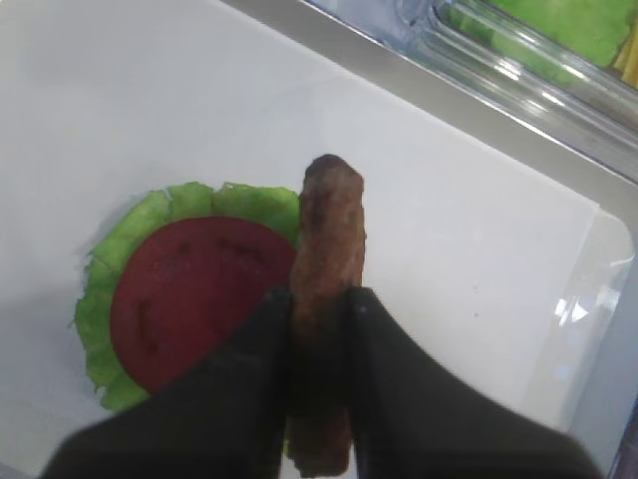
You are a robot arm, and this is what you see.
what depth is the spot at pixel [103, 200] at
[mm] 222 mm
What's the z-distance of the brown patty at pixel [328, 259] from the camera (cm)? 11 cm
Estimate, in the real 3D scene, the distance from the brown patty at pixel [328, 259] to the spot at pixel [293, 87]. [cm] 15 cm
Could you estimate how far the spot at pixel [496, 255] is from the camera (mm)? 254 mm
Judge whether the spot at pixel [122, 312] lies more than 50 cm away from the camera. no
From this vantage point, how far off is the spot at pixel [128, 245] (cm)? 20 cm
